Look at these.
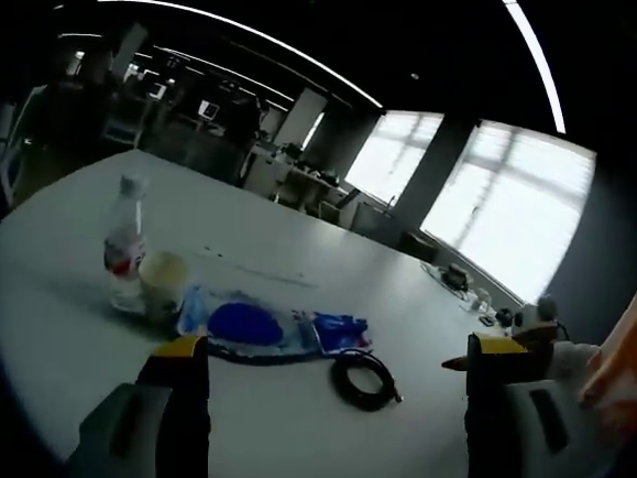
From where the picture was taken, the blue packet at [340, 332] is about 39cm away.
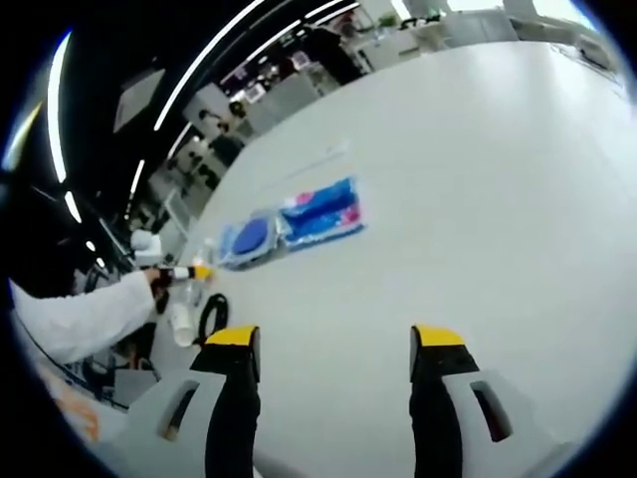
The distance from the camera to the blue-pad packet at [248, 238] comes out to 39cm.
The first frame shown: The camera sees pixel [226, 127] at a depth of 228cm.
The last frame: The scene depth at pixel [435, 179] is 24cm.
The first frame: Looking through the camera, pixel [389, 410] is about 28cm away.
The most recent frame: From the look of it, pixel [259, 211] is 42cm from the camera.
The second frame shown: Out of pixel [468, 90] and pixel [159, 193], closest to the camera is pixel [468, 90].
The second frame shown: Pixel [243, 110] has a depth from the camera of 215cm.
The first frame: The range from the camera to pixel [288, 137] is 555cm.
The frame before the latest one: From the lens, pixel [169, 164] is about 77cm away.
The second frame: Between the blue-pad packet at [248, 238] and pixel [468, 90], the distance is 56cm.
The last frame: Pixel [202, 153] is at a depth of 372cm.
